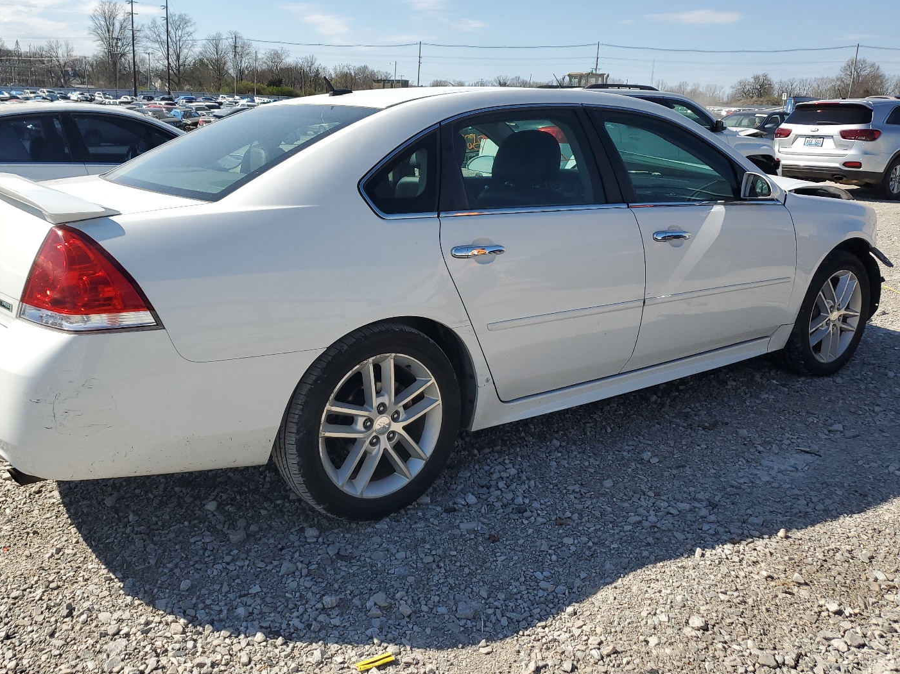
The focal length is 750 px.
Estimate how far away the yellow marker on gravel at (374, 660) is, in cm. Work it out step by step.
Edges: (356, 668), (393, 655)
True size ≈ 11.6 cm
Size in pixels = √((393 − 356)² + (668 − 655)²) = 39 px
Depth = focal length × true size / size in pixels = 750 × 11.6 / 39 = 223.1 cm
